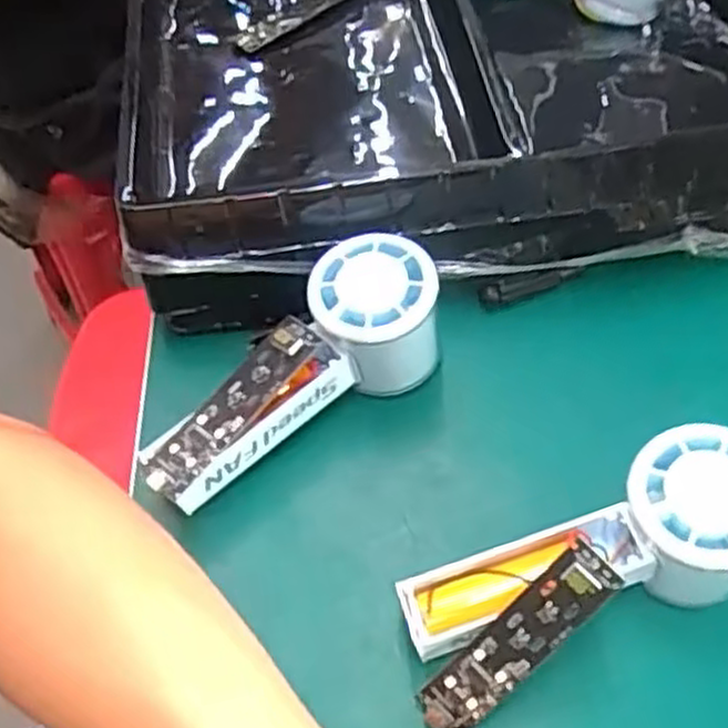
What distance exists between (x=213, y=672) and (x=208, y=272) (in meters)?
0.182

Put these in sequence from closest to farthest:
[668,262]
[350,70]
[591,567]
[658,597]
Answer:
1. [591,567]
2. [658,597]
3. [668,262]
4. [350,70]

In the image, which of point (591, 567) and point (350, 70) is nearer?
point (591, 567)

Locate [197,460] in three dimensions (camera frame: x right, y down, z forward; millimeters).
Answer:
(-68, 40, 344)

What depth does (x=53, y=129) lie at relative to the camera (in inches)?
35.39

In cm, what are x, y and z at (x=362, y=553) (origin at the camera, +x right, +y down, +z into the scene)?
(0.0, 8.3, 36.3)

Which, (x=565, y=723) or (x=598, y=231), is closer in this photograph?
(x=565, y=723)

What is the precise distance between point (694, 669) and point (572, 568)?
81mm

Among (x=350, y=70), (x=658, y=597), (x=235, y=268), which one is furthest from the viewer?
(x=350, y=70)

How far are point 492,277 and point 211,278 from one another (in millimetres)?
139

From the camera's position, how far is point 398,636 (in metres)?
0.339

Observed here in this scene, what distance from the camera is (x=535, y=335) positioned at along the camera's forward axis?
0.416 meters

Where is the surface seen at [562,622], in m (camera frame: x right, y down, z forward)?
(0.072, 0.094, 0.295)

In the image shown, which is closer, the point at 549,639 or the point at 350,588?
the point at 549,639

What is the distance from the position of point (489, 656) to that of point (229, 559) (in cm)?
12.3

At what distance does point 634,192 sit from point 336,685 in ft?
0.868

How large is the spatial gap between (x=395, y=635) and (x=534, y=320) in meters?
0.173

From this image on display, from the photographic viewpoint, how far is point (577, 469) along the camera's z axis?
1.269 feet

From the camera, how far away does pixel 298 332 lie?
35.8 centimetres

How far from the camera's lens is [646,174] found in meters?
0.389

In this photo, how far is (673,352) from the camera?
1.347 ft

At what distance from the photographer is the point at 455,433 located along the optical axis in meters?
0.389

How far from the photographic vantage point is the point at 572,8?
0.512 metres
